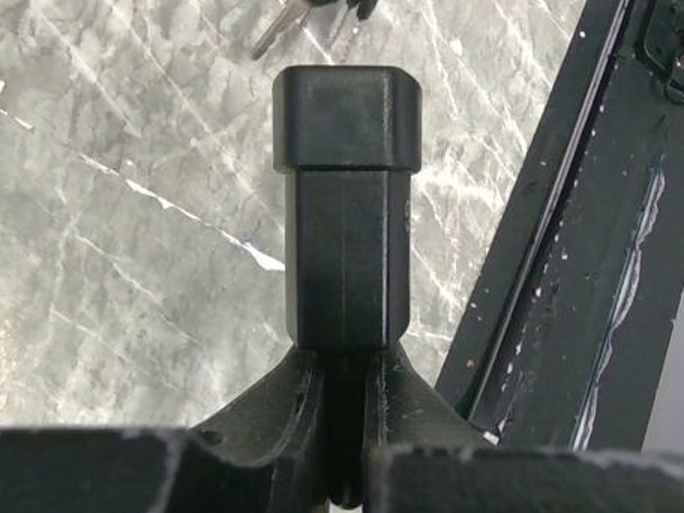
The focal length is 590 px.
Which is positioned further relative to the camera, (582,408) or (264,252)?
(582,408)

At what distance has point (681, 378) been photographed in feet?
1.280

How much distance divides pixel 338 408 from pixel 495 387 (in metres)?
0.270

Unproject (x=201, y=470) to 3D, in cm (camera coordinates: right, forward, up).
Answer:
(-0.9, 3.7, -1.3)

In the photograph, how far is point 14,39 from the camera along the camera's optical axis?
0.267 metres

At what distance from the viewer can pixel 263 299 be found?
0.965ft

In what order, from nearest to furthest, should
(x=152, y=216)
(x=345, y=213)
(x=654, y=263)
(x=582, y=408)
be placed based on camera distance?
(x=345, y=213), (x=152, y=216), (x=582, y=408), (x=654, y=263)

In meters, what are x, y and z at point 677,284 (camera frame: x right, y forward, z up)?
(0.237, 0.398, -0.020)

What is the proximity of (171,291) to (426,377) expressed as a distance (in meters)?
0.142

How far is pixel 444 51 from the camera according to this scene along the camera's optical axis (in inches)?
13.83

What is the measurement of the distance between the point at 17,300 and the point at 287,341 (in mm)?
119

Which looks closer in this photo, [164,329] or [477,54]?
[164,329]

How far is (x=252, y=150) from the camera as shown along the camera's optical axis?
0.987 ft

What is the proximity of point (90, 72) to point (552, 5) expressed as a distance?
29.4 cm

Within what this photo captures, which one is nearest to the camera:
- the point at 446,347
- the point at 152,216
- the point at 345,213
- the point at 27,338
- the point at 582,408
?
the point at 345,213

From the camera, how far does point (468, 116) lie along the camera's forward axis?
0.353m

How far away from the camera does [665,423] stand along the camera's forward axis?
1.244 feet

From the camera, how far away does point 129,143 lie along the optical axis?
0.280m

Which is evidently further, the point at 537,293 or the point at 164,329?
the point at 537,293

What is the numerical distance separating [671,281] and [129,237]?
1.148 feet

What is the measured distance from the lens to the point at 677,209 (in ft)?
1.333

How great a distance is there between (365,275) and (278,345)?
20.2 centimetres

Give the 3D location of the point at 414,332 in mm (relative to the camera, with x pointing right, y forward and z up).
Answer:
(40, 322, -42)
